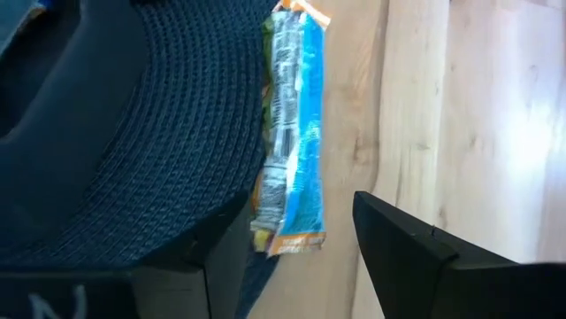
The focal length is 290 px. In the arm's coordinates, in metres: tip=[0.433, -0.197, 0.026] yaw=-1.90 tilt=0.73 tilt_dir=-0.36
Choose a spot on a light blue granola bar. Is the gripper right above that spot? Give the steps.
Light blue granola bar: at (292, 133)
Going straight down, the gripper lands at: (307, 211)
Error right in the picture ≈ -0.006 m
Error up in the picture ≈ 0.031 m
Picture right, in the arm's axes = (cos(yaw), sin(yaw)) = (cos(-1.90), sin(-1.90)) = (-0.323, -0.946)
Picture up, in the arm's axes = (-sin(yaw), cos(yaw)) = (0.946, -0.323)
Move = error right * picture right + error up * picture up = -0.006 * (-0.323, -0.946) + 0.031 * (0.946, -0.323) = (0.031, -0.004) m
Target = tip + move = (0.433, -0.197) + (0.031, -0.004) = (0.464, -0.201) m
Distance to move = sqrt(0.031^2 + (-0.004)^2) = 0.031 m
Lined up (within 0.02 m)? 0.031 >= 0.02, so no
